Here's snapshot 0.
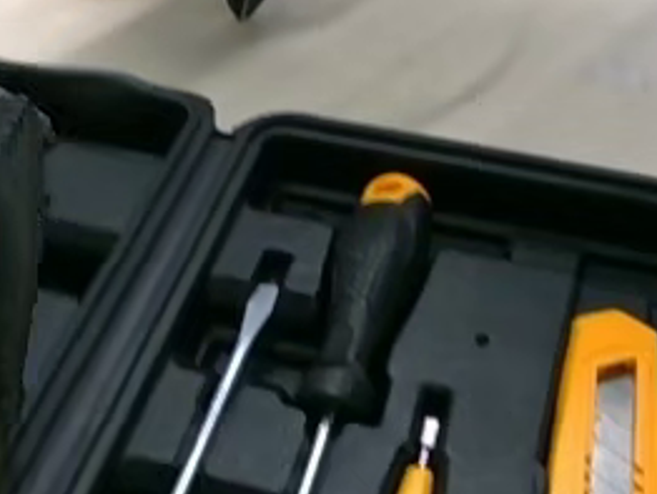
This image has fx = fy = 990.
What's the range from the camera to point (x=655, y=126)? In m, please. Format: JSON {"value_m": 0.360}
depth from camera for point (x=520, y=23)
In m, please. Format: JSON {"value_m": 0.401}
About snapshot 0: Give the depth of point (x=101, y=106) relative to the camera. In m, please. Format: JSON {"value_m": 0.316}
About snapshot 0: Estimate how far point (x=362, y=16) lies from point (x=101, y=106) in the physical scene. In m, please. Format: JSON {"value_m": 0.132}
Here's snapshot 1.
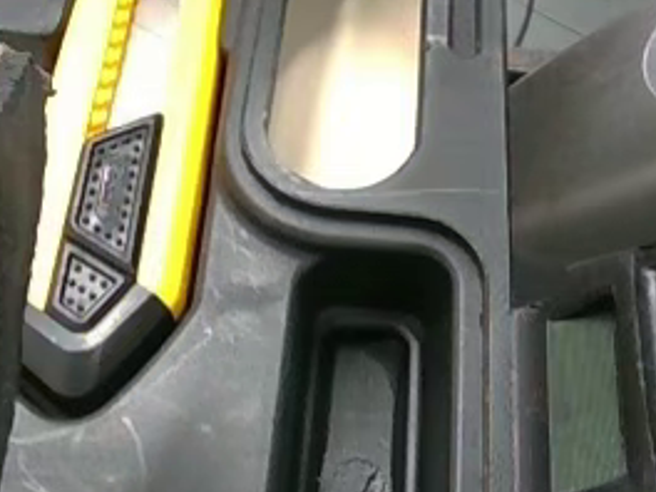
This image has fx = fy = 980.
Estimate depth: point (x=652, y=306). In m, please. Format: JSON {"value_m": 0.145}
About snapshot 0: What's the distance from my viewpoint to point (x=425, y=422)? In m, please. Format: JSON {"value_m": 0.245}
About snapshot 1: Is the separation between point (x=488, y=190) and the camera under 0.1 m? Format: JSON {"value": false}
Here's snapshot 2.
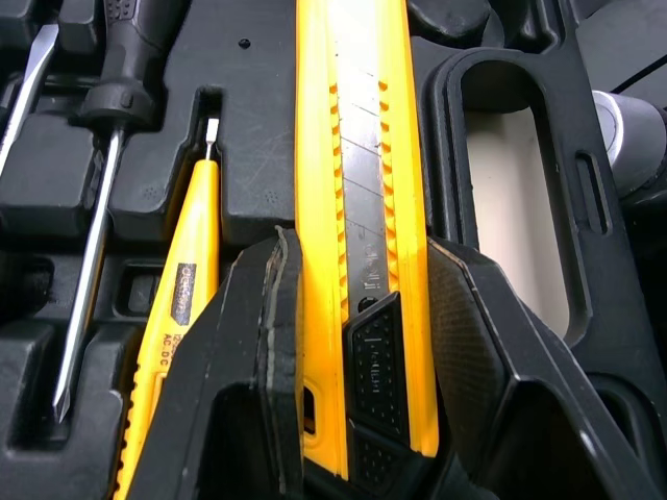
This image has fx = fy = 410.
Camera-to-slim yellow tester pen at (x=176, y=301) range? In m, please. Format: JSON {"value_m": 0.101}
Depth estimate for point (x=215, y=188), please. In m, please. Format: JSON {"value_m": 0.113}
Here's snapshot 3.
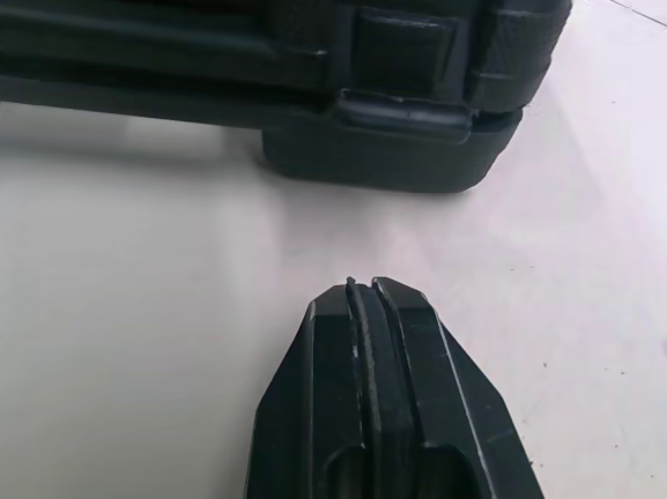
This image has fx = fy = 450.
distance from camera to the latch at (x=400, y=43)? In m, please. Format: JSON {"value_m": 0.086}
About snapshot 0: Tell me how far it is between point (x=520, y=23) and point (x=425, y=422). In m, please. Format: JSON {"value_m": 0.213}
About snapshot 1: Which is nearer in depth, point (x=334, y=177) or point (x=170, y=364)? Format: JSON {"value": "point (x=170, y=364)"}
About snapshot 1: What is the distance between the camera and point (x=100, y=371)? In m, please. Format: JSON {"value_m": 0.153}
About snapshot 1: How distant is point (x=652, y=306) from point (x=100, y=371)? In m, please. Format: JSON {"value_m": 0.084}
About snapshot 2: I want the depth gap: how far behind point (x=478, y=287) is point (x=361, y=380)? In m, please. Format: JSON {"value_m": 0.023}
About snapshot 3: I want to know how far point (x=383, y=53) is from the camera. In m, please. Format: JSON {"value_m": 0.087}
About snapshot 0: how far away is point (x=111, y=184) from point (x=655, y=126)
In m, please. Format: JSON {"value_m": 0.199}
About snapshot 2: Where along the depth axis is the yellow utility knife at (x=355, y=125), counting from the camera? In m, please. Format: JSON {"value_m": 0.102}
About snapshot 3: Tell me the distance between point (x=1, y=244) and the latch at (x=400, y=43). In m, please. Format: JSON {"value_m": 0.098}
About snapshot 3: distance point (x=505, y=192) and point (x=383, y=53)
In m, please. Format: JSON {"value_m": 0.062}
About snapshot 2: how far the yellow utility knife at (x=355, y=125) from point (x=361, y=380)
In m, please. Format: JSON {"value_m": 0.061}
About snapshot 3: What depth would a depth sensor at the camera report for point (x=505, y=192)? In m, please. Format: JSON {"value_m": 0.129}
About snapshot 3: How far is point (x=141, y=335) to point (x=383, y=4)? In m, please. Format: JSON {"value_m": 0.081}
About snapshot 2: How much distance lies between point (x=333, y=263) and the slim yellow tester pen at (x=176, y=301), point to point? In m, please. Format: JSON {"value_m": 0.041}
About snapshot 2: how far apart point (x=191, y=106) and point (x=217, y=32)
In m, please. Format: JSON {"value_m": 0.028}
